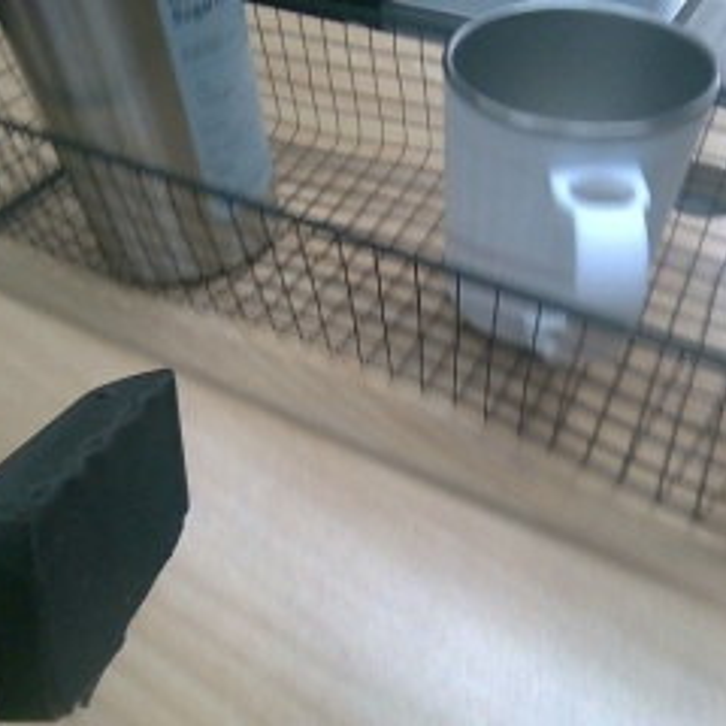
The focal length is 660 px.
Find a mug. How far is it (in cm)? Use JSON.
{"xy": [582, 83], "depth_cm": 24.7}
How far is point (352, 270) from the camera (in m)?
0.299
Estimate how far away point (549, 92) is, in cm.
25.0
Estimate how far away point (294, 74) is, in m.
0.424
